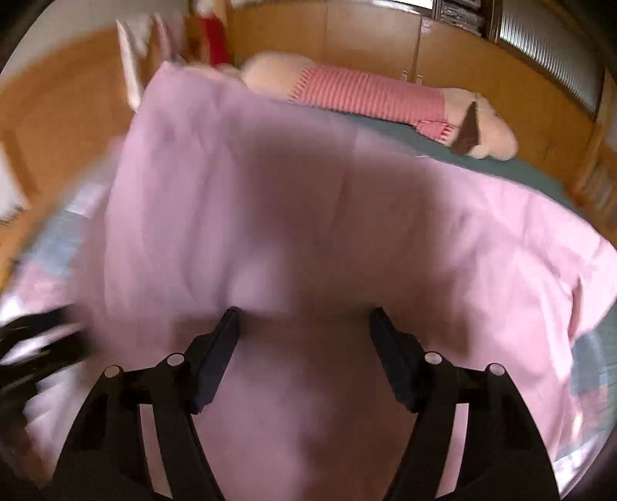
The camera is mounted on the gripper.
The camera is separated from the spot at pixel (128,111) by 20.1 in.
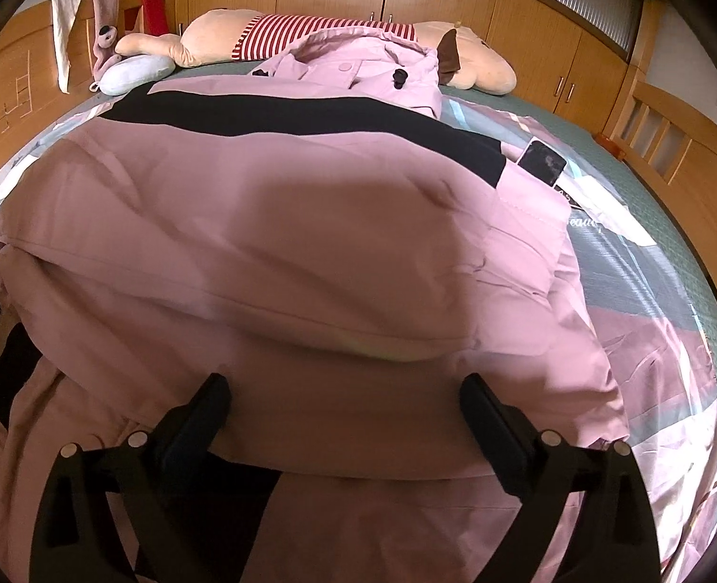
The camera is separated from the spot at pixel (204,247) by 3.8 in.
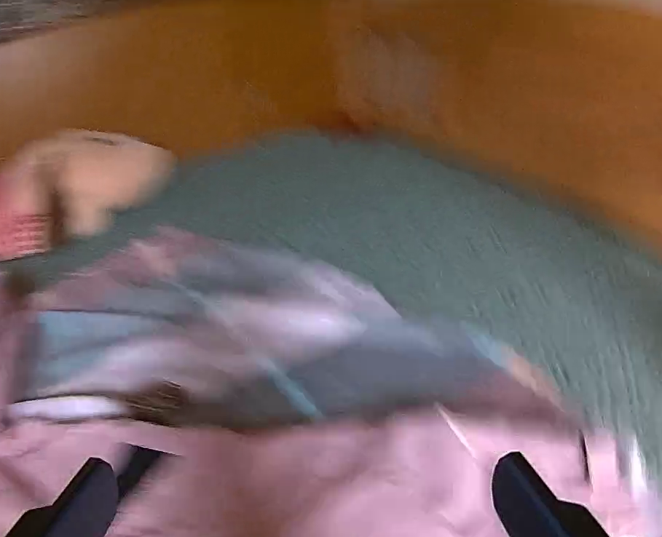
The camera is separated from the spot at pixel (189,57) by 42.0 in.
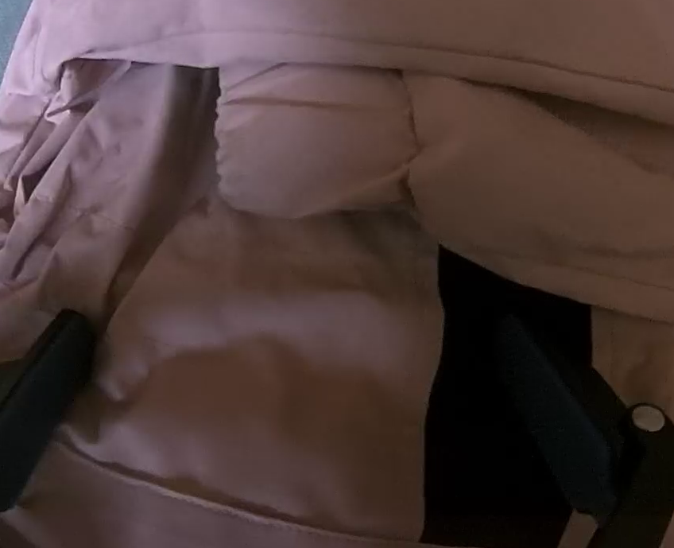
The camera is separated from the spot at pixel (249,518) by 3.5 in.
